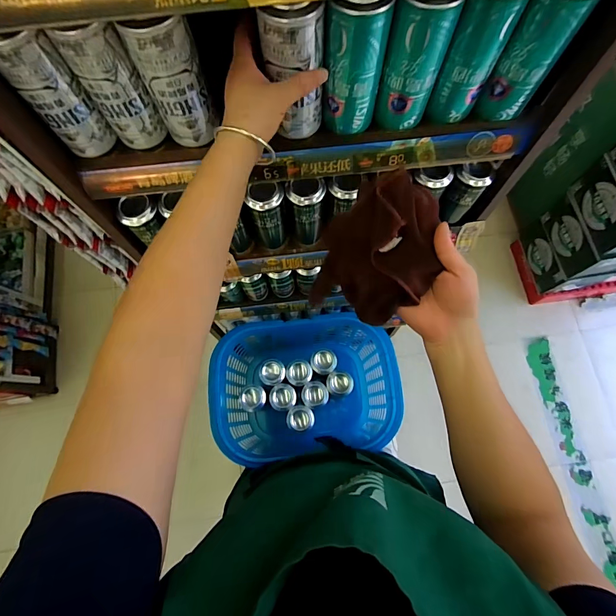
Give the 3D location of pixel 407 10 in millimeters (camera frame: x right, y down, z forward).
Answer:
(95, -285, 340)

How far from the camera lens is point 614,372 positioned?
152.4 centimetres

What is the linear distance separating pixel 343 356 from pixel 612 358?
1.317 metres

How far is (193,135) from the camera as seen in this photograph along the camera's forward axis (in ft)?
1.490

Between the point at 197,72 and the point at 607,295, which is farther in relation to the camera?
the point at 607,295

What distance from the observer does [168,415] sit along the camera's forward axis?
304 millimetres

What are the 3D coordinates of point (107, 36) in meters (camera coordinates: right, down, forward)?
(-0.192, -0.260, 0.341)

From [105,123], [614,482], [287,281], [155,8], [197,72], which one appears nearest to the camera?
[155,8]

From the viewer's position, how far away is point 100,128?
0.440 meters

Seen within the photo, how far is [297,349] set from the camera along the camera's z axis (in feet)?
3.625

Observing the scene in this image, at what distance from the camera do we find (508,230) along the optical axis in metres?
1.671

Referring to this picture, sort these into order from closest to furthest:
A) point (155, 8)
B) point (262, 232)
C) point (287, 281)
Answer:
point (155, 8), point (262, 232), point (287, 281)

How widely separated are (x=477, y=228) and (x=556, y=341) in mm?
1216

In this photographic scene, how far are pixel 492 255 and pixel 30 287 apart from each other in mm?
2069

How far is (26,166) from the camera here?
42.9 centimetres

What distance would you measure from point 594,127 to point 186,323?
5.102 feet

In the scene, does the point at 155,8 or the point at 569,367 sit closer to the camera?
the point at 155,8

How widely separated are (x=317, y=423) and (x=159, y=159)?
79.1 cm

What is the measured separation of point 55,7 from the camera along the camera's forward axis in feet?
0.876

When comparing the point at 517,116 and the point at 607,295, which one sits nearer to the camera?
the point at 517,116

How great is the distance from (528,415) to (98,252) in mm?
1644

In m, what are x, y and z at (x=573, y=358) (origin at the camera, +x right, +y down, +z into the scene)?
(1.165, 0.222, 1.562)

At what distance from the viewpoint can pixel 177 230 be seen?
33.1cm
